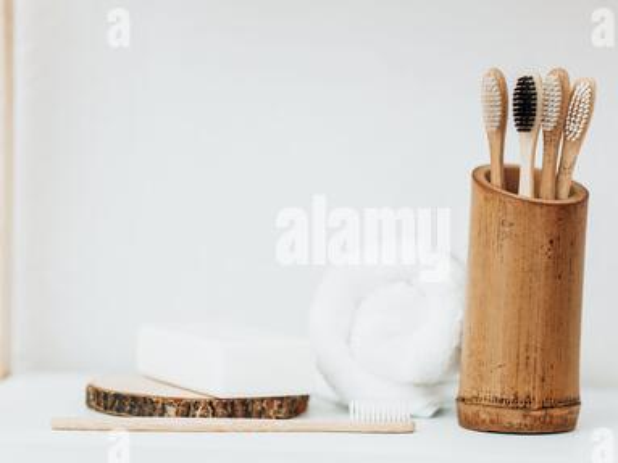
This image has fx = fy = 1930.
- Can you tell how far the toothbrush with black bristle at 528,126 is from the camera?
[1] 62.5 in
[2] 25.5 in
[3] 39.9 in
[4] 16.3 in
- 3
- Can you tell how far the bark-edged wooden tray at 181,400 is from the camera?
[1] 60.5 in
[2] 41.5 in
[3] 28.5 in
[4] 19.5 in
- 2
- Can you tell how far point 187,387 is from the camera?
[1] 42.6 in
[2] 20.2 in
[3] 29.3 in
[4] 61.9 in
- 1
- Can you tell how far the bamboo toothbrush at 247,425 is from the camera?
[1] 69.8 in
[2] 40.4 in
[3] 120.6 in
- 2
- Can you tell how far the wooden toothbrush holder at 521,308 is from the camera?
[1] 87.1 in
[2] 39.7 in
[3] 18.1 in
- 2
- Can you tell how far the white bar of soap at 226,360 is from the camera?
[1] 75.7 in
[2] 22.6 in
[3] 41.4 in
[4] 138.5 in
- 3
